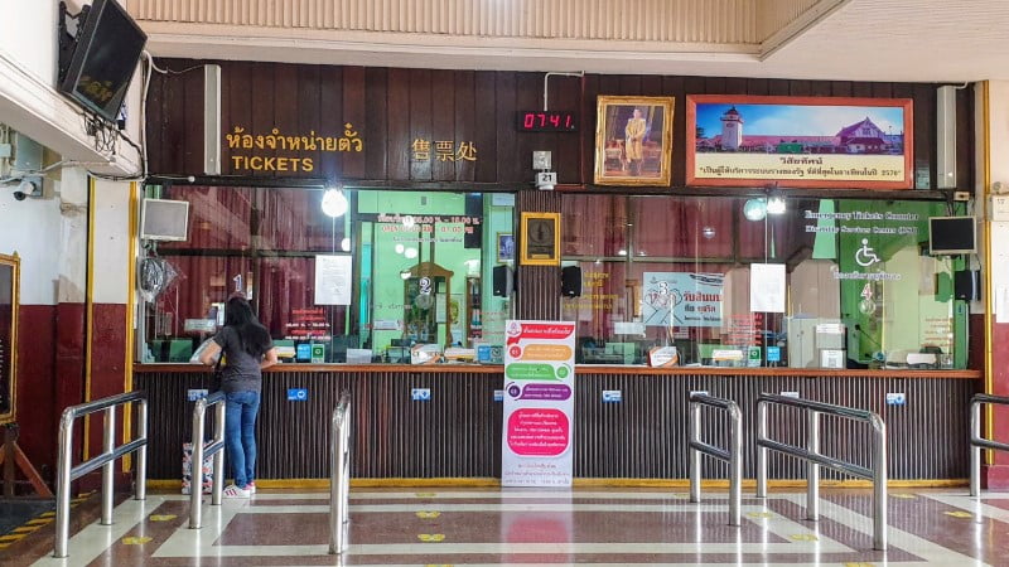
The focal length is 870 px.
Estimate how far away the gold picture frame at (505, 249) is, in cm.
762.1
